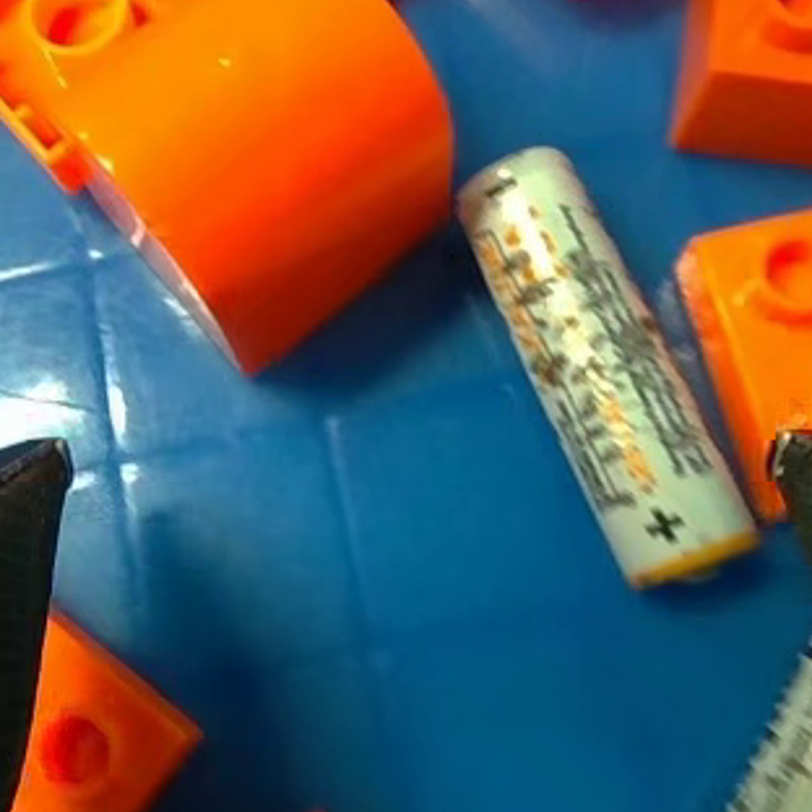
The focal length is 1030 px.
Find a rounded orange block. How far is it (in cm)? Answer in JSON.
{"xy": [303, 175], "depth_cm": 10.2}
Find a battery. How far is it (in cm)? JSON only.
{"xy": [654, 477], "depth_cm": 10.6}
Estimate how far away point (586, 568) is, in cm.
11.2
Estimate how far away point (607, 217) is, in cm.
12.4
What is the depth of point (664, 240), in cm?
12.3
